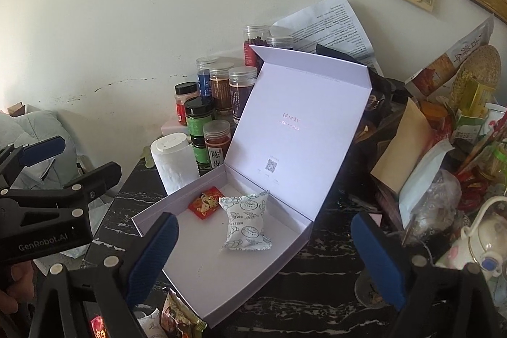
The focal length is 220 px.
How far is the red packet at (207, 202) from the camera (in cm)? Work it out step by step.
Actual size ≈ 6.9 cm
Edge pixels: (194, 214), (220, 191)
Size in the image = sqrt((220 - 194)^2 + (214 - 191)^2) = 35 px
Depth = focal length * actual size / size in the image = 220 * 6.9 / 35 = 43.4 cm
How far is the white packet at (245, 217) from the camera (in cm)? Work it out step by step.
Actual size ≈ 9.4 cm
Edge pixels: (243, 195), (248, 250)
Size in the image = sqrt((248 - 243)^2 + (250 - 195)^2) = 55 px
Depth = focal length * actual size / size in the image = 220 * 9.4 / 55 = 37.6 cm
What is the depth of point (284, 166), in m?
0.377
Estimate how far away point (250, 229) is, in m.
0.337
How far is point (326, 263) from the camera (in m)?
0.330
